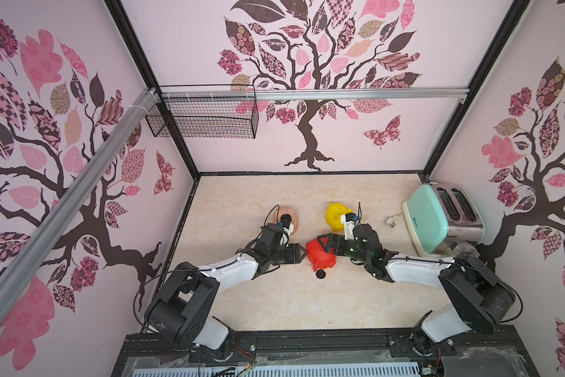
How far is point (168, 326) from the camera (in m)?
0.431
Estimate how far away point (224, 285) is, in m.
0.536
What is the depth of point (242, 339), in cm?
75.8
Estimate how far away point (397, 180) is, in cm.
123.1
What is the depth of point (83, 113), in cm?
63.2
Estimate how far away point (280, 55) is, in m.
0.851
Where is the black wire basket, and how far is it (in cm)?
(238, 119), 83.2 cm
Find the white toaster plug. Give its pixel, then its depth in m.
(390, 221), 1.029 m
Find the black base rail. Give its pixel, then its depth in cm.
(393, 347), 74.4 cm
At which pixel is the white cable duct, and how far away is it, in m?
(346, 371), 0.712 m
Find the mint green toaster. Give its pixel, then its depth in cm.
(439, 218), 84.8 cm
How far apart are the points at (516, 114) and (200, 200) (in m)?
1.230
